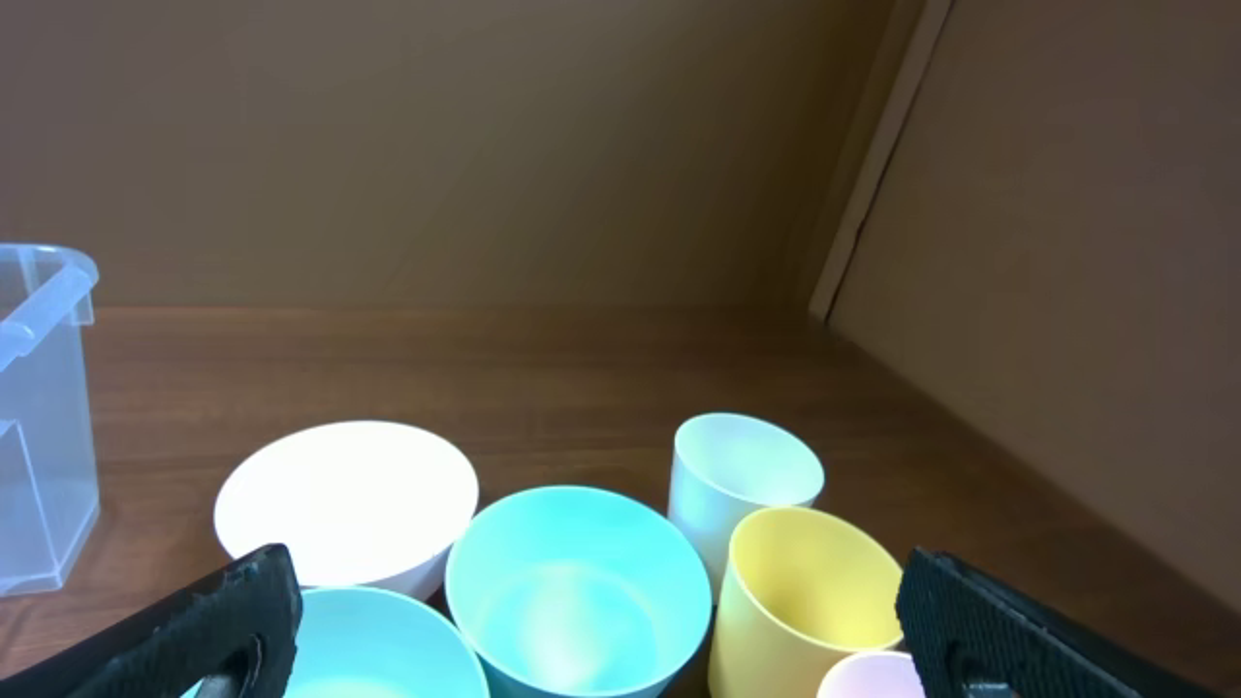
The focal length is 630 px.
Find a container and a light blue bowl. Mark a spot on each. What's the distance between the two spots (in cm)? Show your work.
Container: at (49, 485), depth ≈ 27.5 cm
Light blue bowl: at (574, 582), depth ≈ 33.7 cm
Offset in the image plane ≈ 23.7 cm
Depth offset = 33.7 − 27.5 = 6.2 cm
Total distance = √(offset in the image plane² + depth offset²) = √(23.7² + 6.2²) = 24.5 cm
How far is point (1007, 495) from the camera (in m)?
0.489
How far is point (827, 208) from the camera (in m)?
0.740
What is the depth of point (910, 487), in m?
0.478
